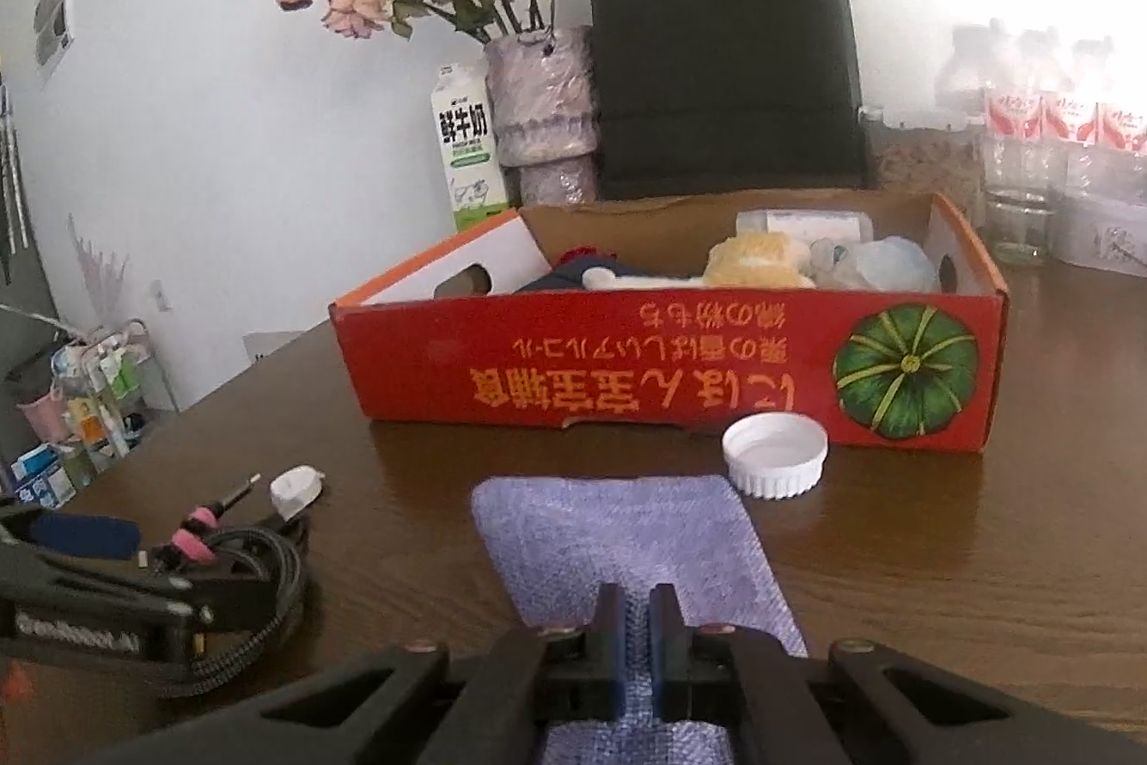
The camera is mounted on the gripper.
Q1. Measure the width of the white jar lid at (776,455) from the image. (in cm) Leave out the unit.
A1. 4.0

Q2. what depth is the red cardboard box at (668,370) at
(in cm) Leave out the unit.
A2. 26.7

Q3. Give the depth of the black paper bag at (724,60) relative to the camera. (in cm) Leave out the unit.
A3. 51.1

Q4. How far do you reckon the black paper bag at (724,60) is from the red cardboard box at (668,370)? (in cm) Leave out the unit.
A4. 41.3

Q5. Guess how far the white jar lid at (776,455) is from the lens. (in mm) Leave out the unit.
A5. 241

